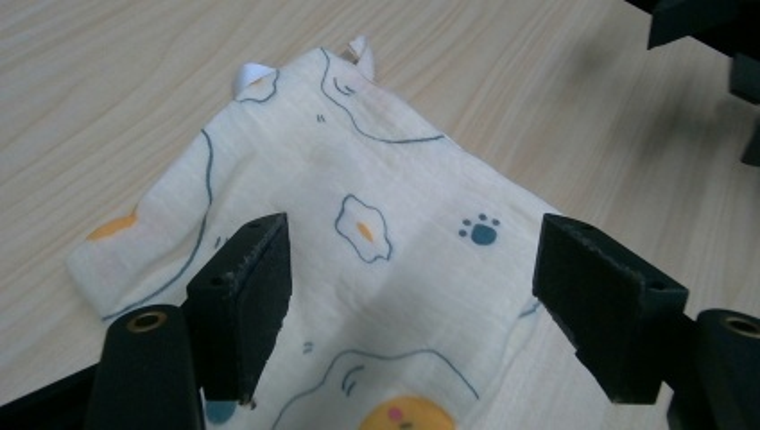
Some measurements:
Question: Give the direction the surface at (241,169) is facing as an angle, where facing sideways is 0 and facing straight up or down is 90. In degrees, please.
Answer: 67

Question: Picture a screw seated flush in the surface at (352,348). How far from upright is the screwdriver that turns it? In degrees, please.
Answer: 25

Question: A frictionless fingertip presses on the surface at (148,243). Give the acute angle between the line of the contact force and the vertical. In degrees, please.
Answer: 36

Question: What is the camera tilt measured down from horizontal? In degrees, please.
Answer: 61

